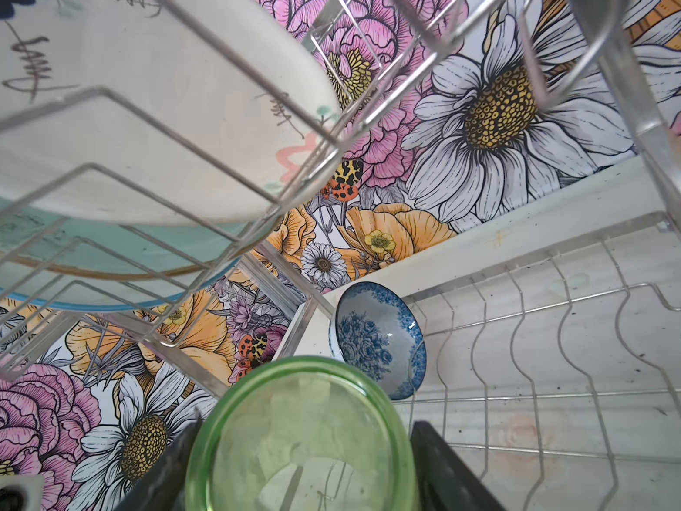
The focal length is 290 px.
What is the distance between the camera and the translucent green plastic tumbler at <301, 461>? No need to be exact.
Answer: 7 centimetres.
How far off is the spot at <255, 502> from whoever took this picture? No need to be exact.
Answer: 7 centimetres, roughly.
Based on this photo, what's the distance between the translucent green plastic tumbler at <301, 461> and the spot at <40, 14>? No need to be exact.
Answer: It comes to 20 centimetres.
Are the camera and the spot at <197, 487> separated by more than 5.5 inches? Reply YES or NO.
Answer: NO
